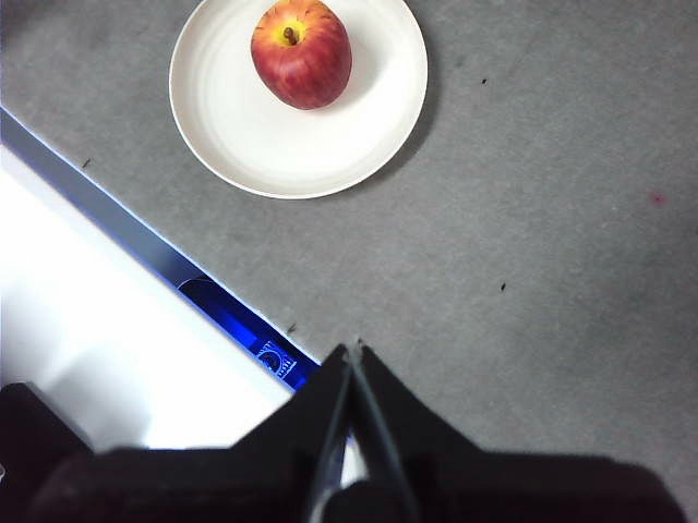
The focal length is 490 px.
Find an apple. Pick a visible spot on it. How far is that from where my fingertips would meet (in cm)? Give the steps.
Where the fingertips would meet: pixel (357, 354), depth ≈ 13.4 cm
Apple: pixel (301, 49), depth ≈ 33.8 cm
Ahead = object depth - fingertip depth = 33.8 - 13.4 = 20.4 cm
Right of the fingertips ≈ -3.8 cm
Down from the fingertips ≈ -17.0 cm
Straight-line distance = √(ahead² + right² + down²) = √(20.4² + (-3.8)² + (-17.0)²) = 26.8 cm
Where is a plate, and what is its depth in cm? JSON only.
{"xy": [275, 149], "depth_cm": 39.4}
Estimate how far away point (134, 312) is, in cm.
38.0
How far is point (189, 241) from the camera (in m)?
0.388
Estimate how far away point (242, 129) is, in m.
0.398
